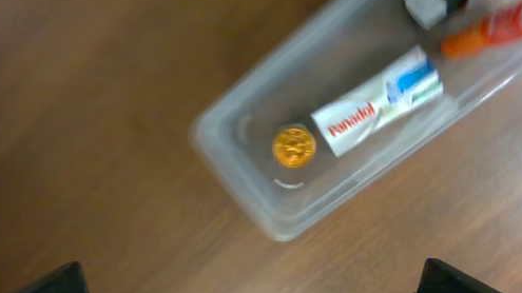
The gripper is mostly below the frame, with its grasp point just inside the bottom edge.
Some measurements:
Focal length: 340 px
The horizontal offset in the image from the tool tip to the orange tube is 0.190 meters to the right.
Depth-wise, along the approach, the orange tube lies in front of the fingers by 0.206 meters.
